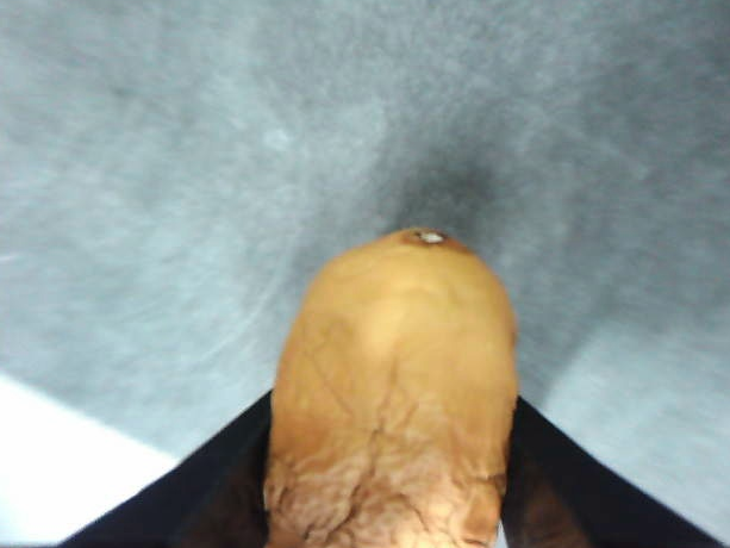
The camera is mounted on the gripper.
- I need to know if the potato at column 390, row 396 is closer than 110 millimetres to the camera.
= Yes
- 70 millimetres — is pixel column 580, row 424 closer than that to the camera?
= No
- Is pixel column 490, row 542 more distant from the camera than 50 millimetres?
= Yes
